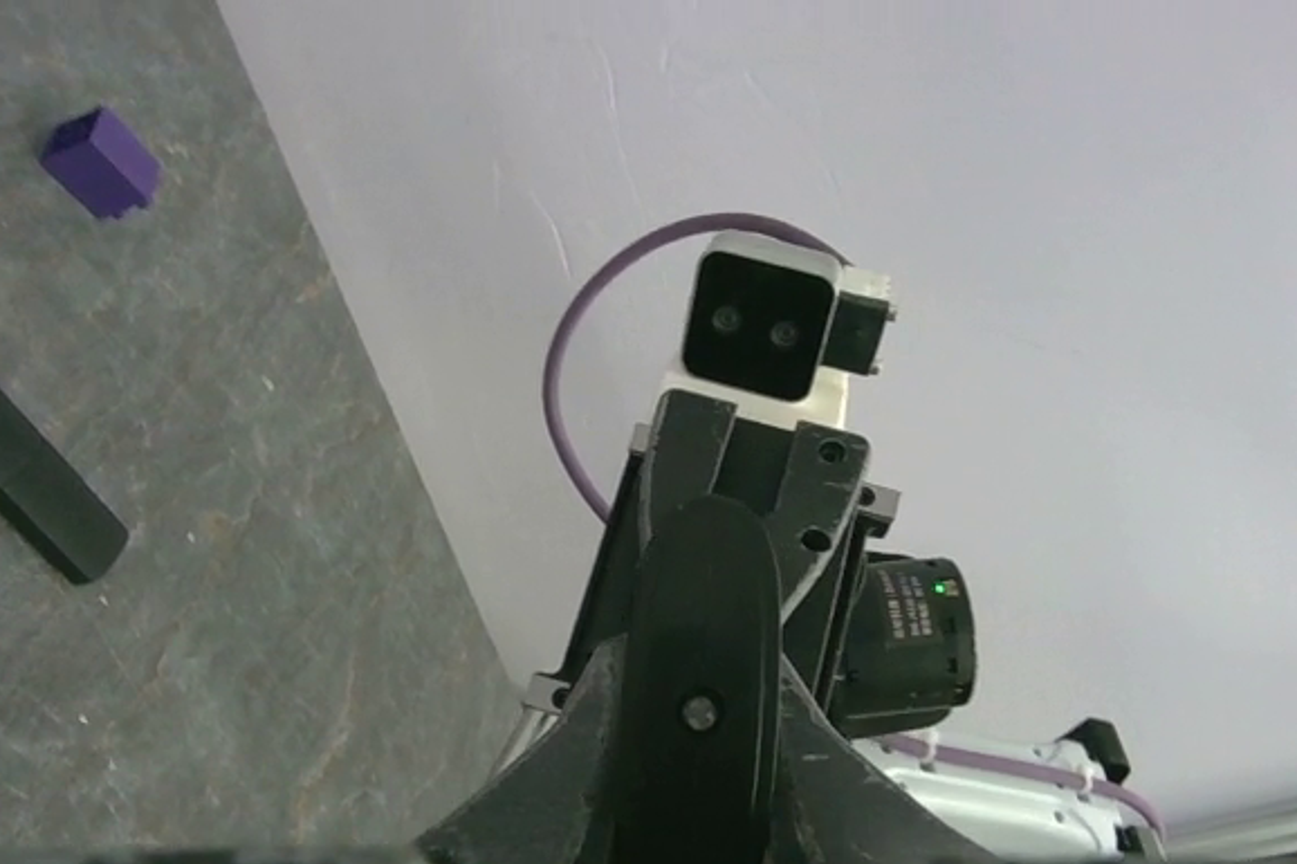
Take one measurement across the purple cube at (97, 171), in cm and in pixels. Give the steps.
Actual size ~ 4.3 cm
Edges: (72, 196), (133, 136)
Size in the image = sqrt((133 - 72)**2 + (196 - 136)**2) = 86 px
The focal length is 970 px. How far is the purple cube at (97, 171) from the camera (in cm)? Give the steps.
Distance from the camera = focal length * actual size / size in the image = 970 * 4.3 / 86 = 48.5 cm
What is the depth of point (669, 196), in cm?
73.7
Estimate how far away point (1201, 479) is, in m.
0.767
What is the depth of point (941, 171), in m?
0.714
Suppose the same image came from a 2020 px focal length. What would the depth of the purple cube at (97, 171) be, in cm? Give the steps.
Distance from the camera = focal length * actual size / size in the image = 2020 * 4.3 / 86 = 101.0 cm
